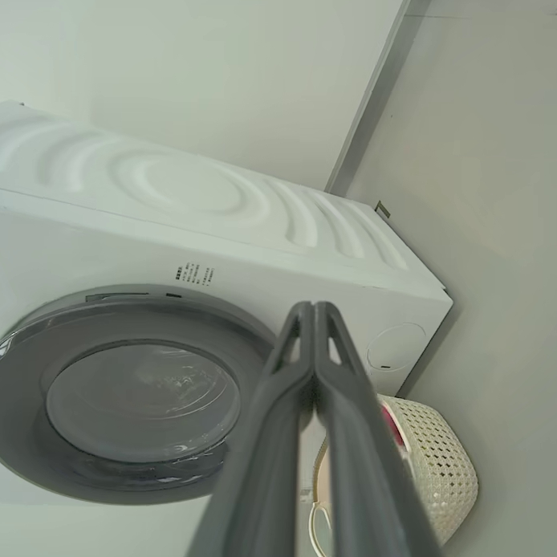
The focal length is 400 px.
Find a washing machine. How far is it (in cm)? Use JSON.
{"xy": [91, 263], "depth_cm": 46.0}
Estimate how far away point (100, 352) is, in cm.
57.4
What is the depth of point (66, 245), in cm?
44.4
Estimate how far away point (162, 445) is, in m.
0.69
